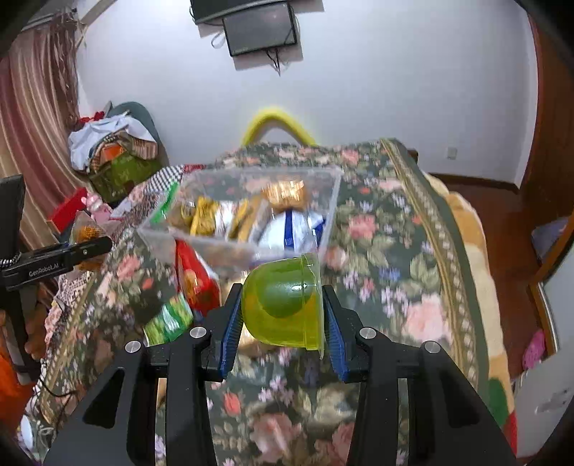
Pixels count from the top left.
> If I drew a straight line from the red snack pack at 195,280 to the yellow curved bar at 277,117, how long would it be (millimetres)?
Roughly 1318 mm.
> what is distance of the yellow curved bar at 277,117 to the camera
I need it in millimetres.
It's 1237 mm away.
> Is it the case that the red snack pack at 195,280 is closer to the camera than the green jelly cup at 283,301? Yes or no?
No.
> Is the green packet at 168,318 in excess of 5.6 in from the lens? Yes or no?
Yes.
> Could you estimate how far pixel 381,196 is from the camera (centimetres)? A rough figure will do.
Pixel 381,196 sits about 35 cm away.
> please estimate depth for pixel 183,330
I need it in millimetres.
About 177 mm from the camera.
